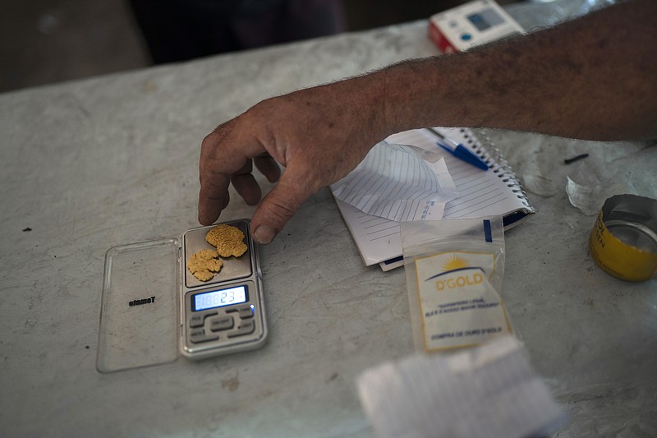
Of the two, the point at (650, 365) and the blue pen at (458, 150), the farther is the blue pen at (458, 150).
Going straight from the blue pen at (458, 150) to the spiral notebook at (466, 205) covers 6.6 cm.
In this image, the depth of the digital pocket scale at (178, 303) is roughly 63.0 cm.
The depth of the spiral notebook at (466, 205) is 66.7 cm.
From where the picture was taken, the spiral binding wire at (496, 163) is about 70.5 cm away.
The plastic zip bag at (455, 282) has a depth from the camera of 61.1 cm.
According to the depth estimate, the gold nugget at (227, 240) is 65.1 cm from the camera.
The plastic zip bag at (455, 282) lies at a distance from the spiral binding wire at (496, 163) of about 14.5 cm.
